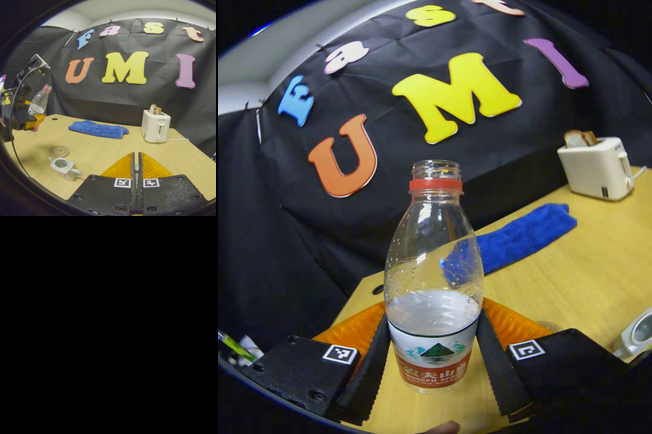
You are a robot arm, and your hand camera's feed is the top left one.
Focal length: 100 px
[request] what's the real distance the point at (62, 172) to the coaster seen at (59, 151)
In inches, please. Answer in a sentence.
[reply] A straight line from the point at (62, 172) to the coaster seen at (59, 151) would be 7.6 inches long.
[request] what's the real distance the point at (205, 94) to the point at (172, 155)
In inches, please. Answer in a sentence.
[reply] A straight line from the point at (205, 94) to the point at (172, 155) would be 21.0 inches long.
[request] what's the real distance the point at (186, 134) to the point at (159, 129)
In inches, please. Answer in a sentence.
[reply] A straight line from the point at (186, 134) to the point at (159, 129) would be 13.1 inches long.
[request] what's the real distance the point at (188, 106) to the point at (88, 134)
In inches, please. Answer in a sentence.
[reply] A straight line from the point at (188, 106) to the point at (88, 134) would be 26.7 inches long.
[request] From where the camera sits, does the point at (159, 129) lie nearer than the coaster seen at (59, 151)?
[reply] no
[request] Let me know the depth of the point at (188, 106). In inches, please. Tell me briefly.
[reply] The point at (188, 106) sits 19.8 inches from the camera.
